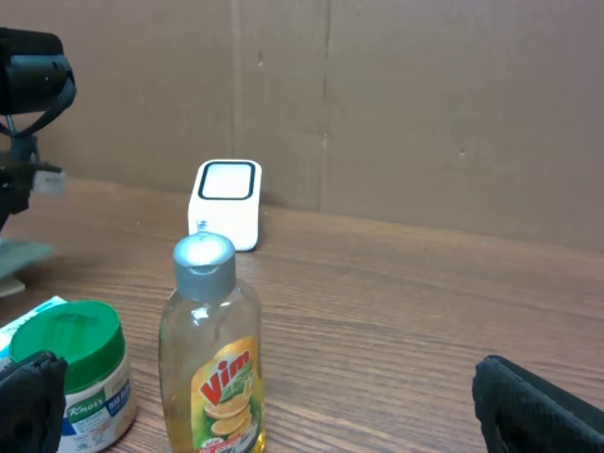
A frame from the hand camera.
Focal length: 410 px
<question>How long would a straight line from the spot at (199, 410) to the spot at (564, 292) be, in m?</question>
<answer>0.432 metres</answer>
<question>How much distance separates the camera from the spot at (514, 356), in m?</question>
<answer>0.371 metres</answer>
<question>How far does the spot at (446, 320) lie from the point of view of this shot, in m?</question>
<answer>0.416 metres</answer>
<question>What depth would a depth sensor at the camera report for the spot at (461, 44), in m?</question>
<answer>0.511 metres</answer>
<question>I'd like to know which is nearer the camera: the spot at (139, 134) or the spot at (199, 410).</question>
<answer>the spot at (199, 410)</answer>
